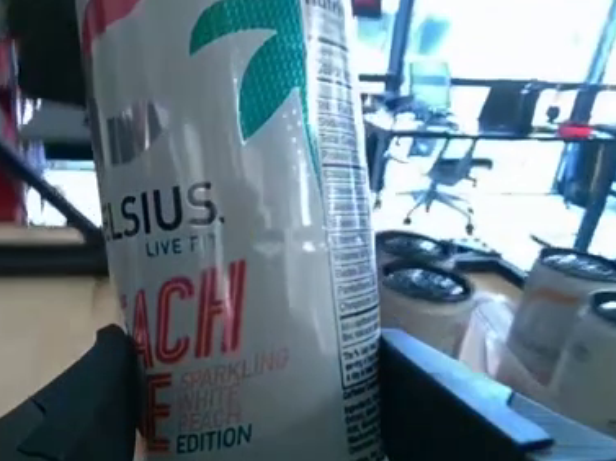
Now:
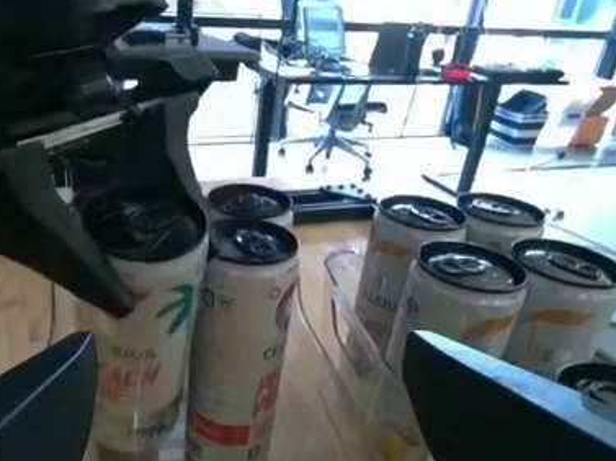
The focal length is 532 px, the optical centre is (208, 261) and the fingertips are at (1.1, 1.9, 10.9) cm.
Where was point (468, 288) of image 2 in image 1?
out of view
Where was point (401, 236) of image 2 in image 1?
[563, 284]
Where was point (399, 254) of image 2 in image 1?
[561, 301]
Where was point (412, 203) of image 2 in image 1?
[572, 255]
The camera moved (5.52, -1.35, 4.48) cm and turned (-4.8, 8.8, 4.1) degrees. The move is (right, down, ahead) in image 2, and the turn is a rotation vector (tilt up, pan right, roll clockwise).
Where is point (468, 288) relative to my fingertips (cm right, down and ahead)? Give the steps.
In image 1: out of view, so can't triangulate
Depth ~ 25.2 cm
Right of the camera = (x - centre x) * depth / focal length = (468 - 208) * 25.2 / 532 = 12.3 cm
Down from the camera = (y - centre y) * depth / focal length = (288 - 261) * 25.2 / 532 = 1.3 cm
Offset = (right, down, depth) - fingertips = (12.3, 1.3, 25.2) - (1.1, 1.9, 10.9) = (11.2, -0.6, 14.3) cm
Would closing now pinch that exact spot? no
